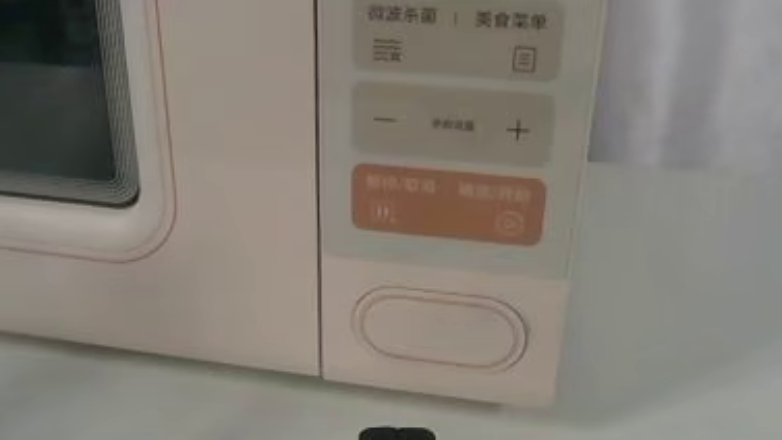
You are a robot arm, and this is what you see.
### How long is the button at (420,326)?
Approximately 5.6 cm

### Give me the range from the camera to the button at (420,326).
Approximately 27.0 cm

